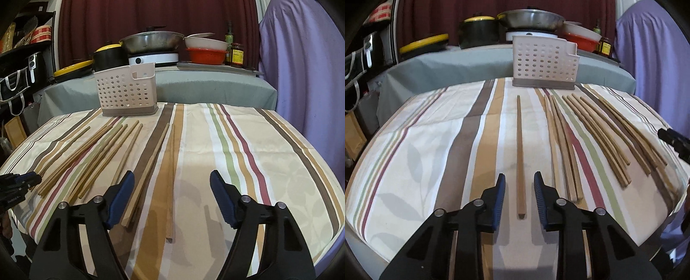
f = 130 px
how far away is the striped tabletop located at <431, 140> from the camera in this shot Answer: 0.170 metres.
how far away is the white perforated caddy located at <544, 65> from the camera in this shot Answer: 0.292 metres.
how far away is pixel <466, 53> from the camera in this shot Answer: 0.409 metres.
how far away is pixel <551, 161> from the camera in this shot Answer: 0.148 metres.
how far away is the single chopstick located at <520, 151> from the camera in this shot Answer: 0.160 metres.
how far away is pixel <590, 60> from the camera in this shot Answer: 0.438 metres.
